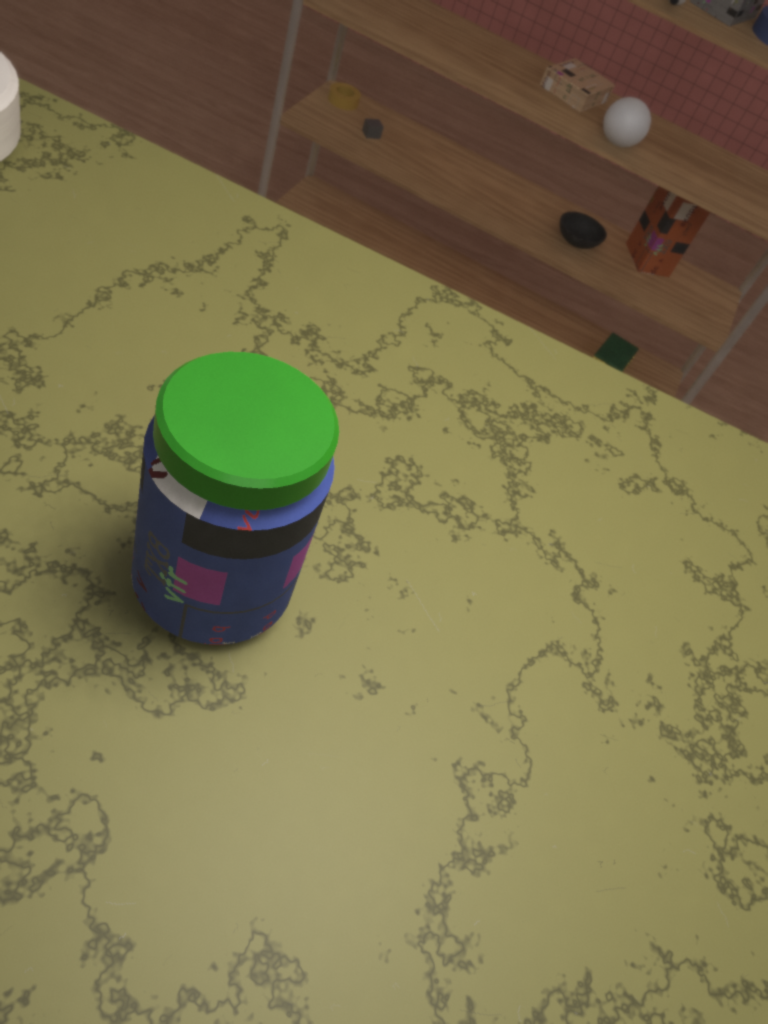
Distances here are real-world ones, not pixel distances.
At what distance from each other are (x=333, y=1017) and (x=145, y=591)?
0.504 feet

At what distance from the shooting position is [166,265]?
1.528 feet

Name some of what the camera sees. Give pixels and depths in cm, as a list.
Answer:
- jar [230, 494]: 27.0 cm

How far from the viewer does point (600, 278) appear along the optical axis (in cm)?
145.5

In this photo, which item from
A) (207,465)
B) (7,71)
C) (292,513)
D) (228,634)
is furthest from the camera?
(7,71)

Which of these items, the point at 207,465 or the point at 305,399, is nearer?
the point at 207,465

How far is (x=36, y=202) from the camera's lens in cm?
46.8

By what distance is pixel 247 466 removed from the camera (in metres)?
0.27

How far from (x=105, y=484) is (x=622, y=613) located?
0.765 feet

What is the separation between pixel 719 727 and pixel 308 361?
0.26m

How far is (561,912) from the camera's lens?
1.033 feet

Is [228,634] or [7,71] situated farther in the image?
[7,71]

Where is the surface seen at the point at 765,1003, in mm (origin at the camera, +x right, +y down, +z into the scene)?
(134, 172, 315)

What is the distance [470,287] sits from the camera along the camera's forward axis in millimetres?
1677

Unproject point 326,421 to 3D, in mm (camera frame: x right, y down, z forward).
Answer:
(-19, -29, 289)

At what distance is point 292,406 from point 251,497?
36 millimetres

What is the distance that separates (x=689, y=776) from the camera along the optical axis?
0.36 metres

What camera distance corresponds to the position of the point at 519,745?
35.1 cm
